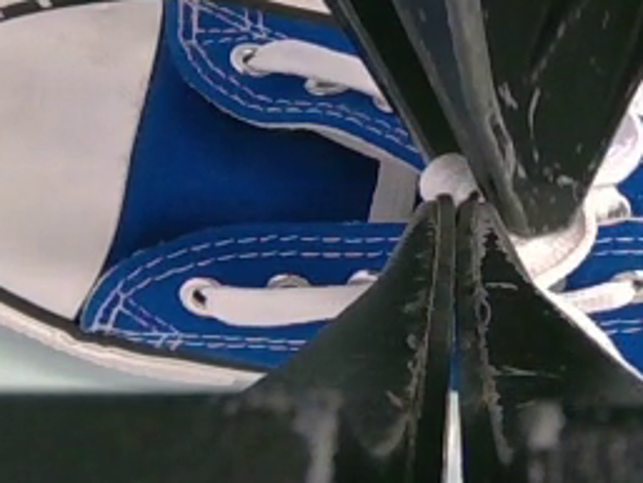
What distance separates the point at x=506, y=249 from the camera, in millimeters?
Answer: 126
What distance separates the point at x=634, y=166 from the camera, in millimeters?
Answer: 186
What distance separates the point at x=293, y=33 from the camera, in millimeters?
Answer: 216
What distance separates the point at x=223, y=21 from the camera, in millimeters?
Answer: 213
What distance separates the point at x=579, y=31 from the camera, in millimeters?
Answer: 126
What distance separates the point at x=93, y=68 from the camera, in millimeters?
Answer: 204
